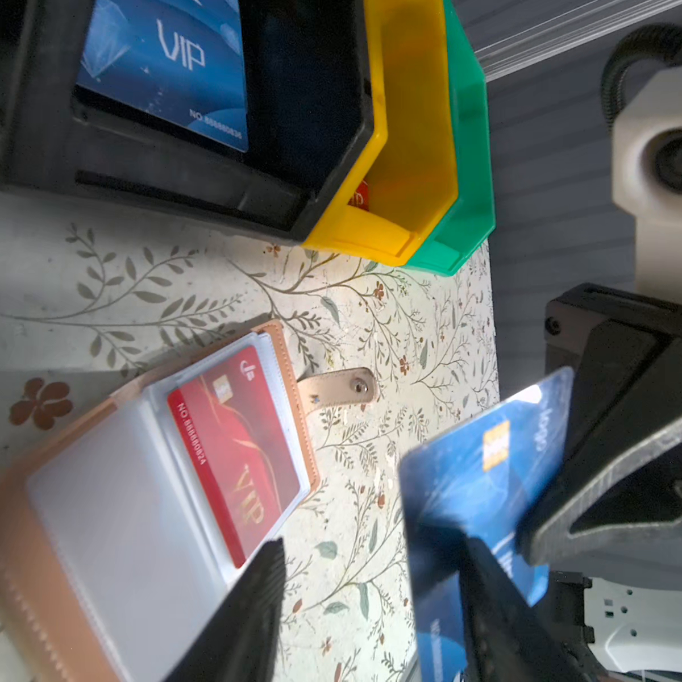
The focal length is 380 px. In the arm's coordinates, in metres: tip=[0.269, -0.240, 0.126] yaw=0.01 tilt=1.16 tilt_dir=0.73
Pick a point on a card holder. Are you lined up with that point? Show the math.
Card holder: pixel (0, 533)
Spot straight below the gripper: (369, 557)
Error right in the image ≈ -0.039 m
Error up in the image ≈ -0.001 m
Image right, in the arm's axes = (cos(yaw), sin(yaw)) = (cos(0.01), sin(0.01)) = (1.000, 0.010)
Image up, in the arm's axes = (-sin(yaw), cos(yaw)) = (-0.010, 1.000)
Move = error right × image right + error up × image up = -0.039 × (1.000, 0.010) + (-0.001) × (-0.010, 1.000) = (-0.039, -0.001) m
Target = tip + move = (0.269, -0.240) + (-0.039, -0.001) = (0.230, -0.241) m
Distance to move = √((-0.039)² + (-0.001)²) = 0.039 m
Lined up (within 0.02 m)? 0.039 ≥ 0.02, so no
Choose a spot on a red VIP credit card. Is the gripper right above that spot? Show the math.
Red VIP credit card: pixel (223, 406)
Spot straight below the gripper: (369, 557)
Error right in the image ≈ 0.031 m (measured in the arm's xy plane; from this camera angle, the point appears left of the landing spot)
Error up in the image ≈ 0.037 m
Image right, in the arm's axes = (cos(yaw), sin(yaw)) = (cos(0.01), sin(0.01)) = (1.000, 0.010)
Image up, in the arm's axes = (-sin(yaw), cos(yaw)) = (-0.010, 1.000)
Move = error right × image right + error up × image up = 0.031 × (1.000, 0.010) + 0.037 × (-0.010, 1.000) = (0.031, 0.037) m
Target = tip + move = (0.269, -0.240) + (0.031, 0.037) = (0.300, -0.203) m
Distance to move = √(0.031² + 0.037²) = 0.048 m
Lined up (within 0.02 m)? 0.048 ≥ 0.02, so no
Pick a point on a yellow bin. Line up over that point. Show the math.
Yellow bin: pixel (412, 174)
Spot straight below the gripper: (369, 557)
Error right in the image ≈ 0.141 m
Error up in the image ≈ 0.190 m
Image right, in the arm's axes = (cos(yaw), sin(yaw)) = (cos(0.01), sin(0.01)) = (1.000, 0.010)
Image up, in the arm's axes = (-sin(yaw), cos(yaw)) = (-0.010, 1.000)
Move = error right × image right + error up × image up = 0.141 × (1.000, 0.010) + 0.190 × (-0.010, 1.000) = (0.139, 0.191) m
Target = tip + move = (0.269, -0.240) + (0.139, 0.191) = (0.408, -0.049) m
Distance to move = √(0.139² + 0.191²) = 0.236 m
Already lined up (within 0.02 m)? 0.236 ≥ 0.02, so no
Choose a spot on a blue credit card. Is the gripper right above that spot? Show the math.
Blue credit card: pixel (162, 58)
Spot straight below the gripper: (369, 557)
Error right in the image ≈ -0.019 m
Error up in the image ≈ 0.160 m
Image right, in the arm's axes = (cos(yaw), sin(yaw)) = (cos(0.01), sin(0.01)) = (1.000, 0.010)
Image up, in the arm's axes = (-sin(yaw), cos(yaw)) = (-0.010, 1.000)
Move = error right × image right + error up × image up = -0.019 × (1.000, 0.010) + 0.160 × (-0.010, 1.000) = (-0.021, 0.160) m
Target = tip + move = (0.269, -0.240) + (-0.021, 0.160) = (0.248, -0.080) m
Distance to move = √((-0.021)² + 0.160²) = 0.161 m
Lined up (within 0.02 m)? 0.161 ≥ 0.02, so no
